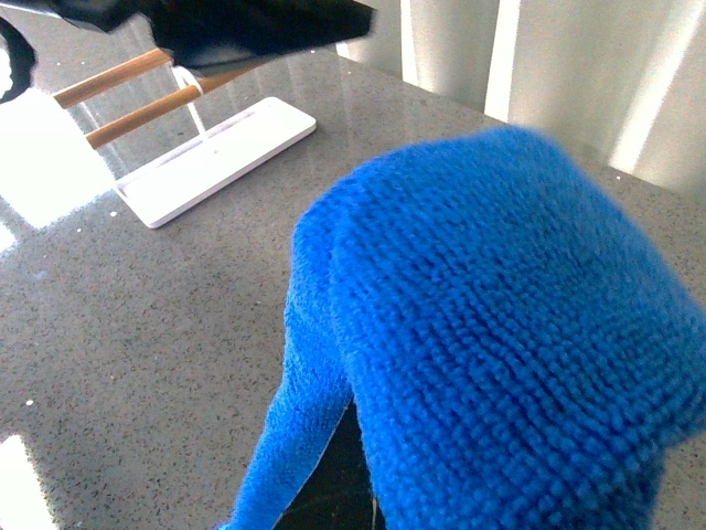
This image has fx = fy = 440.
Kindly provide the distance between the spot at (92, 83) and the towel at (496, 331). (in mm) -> Looks like 509 mm.
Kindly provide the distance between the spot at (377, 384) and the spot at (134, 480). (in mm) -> Looks like 330 mm.
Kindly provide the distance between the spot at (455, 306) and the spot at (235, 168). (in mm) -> Looks like 514 mm.
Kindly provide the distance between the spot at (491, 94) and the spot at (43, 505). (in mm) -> Looks like 590 mm.
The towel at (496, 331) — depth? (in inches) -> 2.3 in from the camera.
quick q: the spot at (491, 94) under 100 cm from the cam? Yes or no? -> Yes.
